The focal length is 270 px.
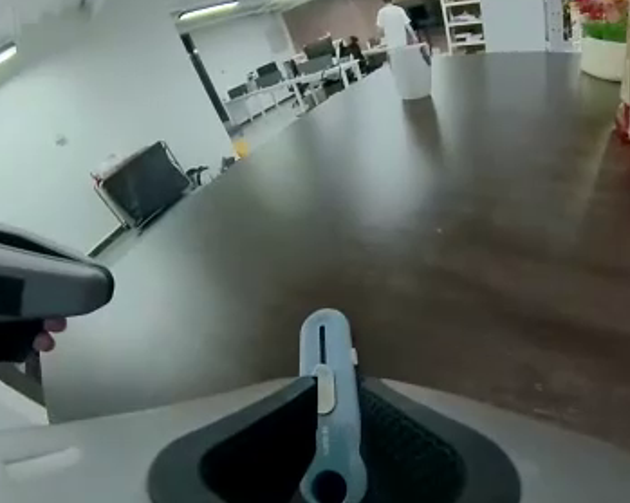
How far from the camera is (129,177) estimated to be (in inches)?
100.55

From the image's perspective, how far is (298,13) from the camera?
477.5 cm

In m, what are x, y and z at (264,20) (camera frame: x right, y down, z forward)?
(-1.190, -4.931, 4.829)

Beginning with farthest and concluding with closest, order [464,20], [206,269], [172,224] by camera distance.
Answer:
1. [464,20]
2. [172,224]
3. [206,269]

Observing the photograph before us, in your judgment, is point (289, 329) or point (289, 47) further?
point (289, 47)

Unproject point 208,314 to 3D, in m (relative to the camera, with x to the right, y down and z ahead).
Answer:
(-0.088, 0.051, 0.217)

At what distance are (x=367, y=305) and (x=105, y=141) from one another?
373.3 cm

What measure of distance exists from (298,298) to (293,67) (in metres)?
5.37

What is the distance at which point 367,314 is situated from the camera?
0.535 ft

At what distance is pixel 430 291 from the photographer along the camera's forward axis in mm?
158

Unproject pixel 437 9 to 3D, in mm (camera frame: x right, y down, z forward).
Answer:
(2276, -4786, 3968)

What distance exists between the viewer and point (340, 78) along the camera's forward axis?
4.23 meters

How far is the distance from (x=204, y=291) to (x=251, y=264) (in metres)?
0.05

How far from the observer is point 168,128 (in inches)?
124.56

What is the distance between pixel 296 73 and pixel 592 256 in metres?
5.39

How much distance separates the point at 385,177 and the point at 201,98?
4.02 meters

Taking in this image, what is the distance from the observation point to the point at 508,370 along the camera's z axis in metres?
0.11

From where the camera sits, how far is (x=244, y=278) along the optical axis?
0.23 metres

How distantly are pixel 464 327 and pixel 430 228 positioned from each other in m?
0.09

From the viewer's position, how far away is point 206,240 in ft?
1.02

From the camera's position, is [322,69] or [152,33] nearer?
[152,33]

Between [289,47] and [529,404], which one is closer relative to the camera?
[529,404]

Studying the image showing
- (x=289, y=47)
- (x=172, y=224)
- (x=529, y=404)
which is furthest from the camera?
(x=289, y=47)
